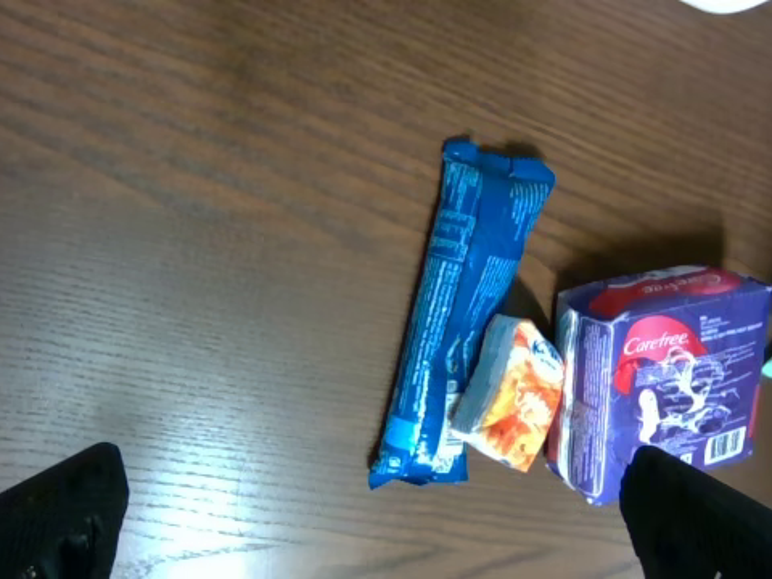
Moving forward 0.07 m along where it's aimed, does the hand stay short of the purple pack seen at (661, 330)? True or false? true
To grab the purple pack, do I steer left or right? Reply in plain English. The answer is right.
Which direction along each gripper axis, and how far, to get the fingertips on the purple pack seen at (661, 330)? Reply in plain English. It's 0.157 m to the right, 0.069 m down and 0.171 m forward in the gripper's frame.
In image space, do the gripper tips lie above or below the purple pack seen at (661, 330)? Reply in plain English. In the picture, the gripper tips are below the purple pack seen at (661, 330).
